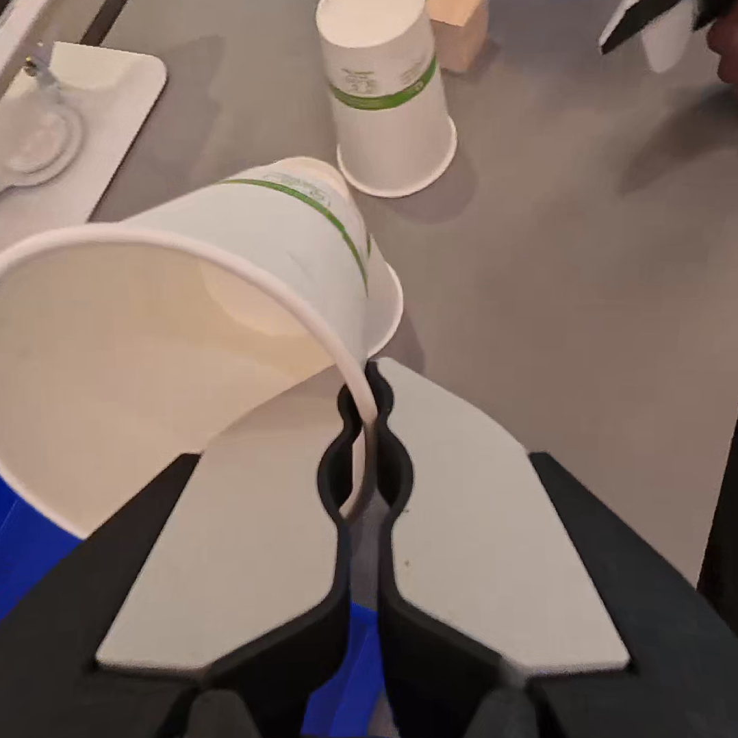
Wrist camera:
<question>How far is the spot at (525, 728) from me, looking through this camera?
[1] 29 mm [2] 54 mm [3] 8 mm [4] 16 mm</question>
<answer>[2] 54 mm</answer>
<question>Tell me if the upside-down cup at pixel (385, 83) is nearer to the camera than 720 mm.
[1] Yes [2] No</question>
<answer>[1] Yes</answer>
<question>Camera-to-wooden cube at pixel (460, 23) range?
[1] 405 mm [2] 239 mm</question>
<answer>[1] 405 mm</answer>
